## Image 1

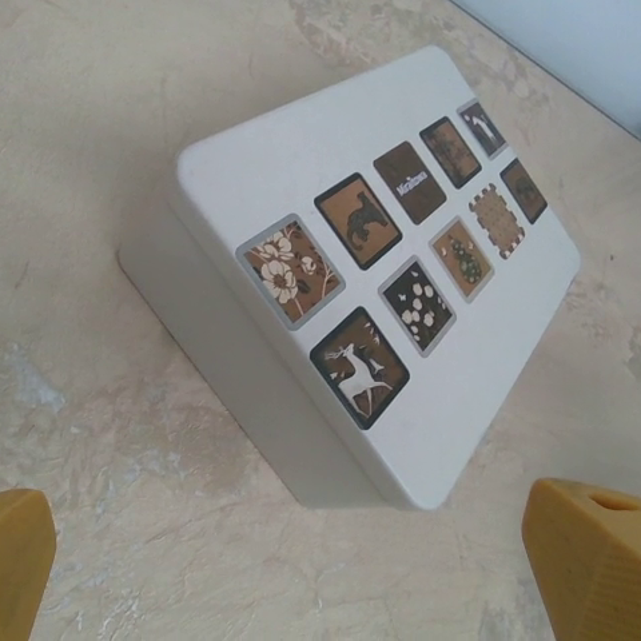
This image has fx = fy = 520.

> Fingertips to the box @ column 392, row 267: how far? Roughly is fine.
about 167 millimetres
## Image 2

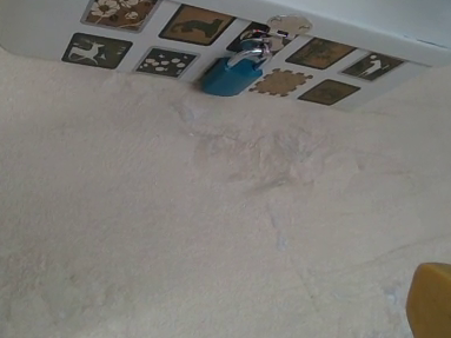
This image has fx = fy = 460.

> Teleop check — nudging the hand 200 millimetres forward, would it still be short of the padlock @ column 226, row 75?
no
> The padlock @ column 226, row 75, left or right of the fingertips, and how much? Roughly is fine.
right by 27 millimetres
